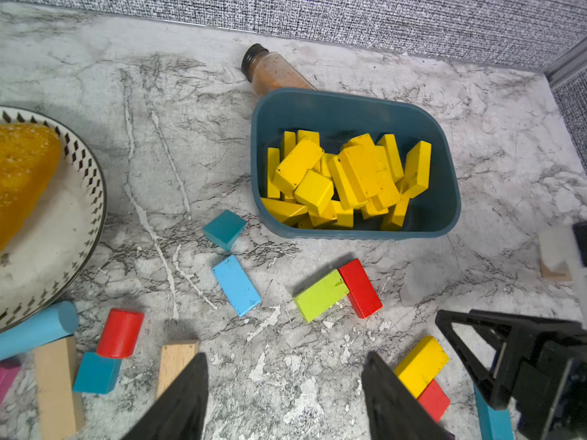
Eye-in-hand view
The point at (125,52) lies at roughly 0.310m from the camera.
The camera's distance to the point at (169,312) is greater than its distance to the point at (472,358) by 0.046m.
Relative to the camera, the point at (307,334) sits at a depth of 0.271m.
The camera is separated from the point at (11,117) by 0.226m.
